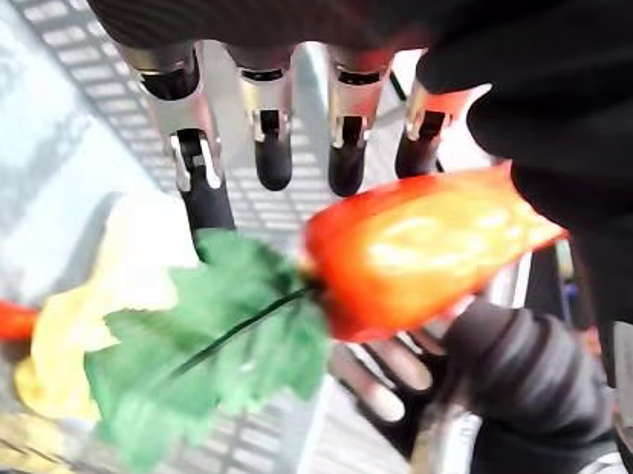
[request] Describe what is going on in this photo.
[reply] A robotic hand with black and silver fingers is seen up close next to a shiny red-orange object and a green leaf-like piece. Behind them is a pale plastic basket or crate with rows of holes, and a yellow and white item lies to the left. The picture is bright and a bit blurry.
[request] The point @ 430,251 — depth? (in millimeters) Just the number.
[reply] 144
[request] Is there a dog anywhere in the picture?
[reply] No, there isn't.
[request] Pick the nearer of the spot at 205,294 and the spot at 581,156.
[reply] spot at 581,156
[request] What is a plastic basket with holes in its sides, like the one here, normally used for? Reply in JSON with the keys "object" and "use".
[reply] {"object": "plastic basket", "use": "holding, storing or carrying items"}
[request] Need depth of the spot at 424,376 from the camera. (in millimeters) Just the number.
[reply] 223
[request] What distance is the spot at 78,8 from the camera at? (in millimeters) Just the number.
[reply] 313
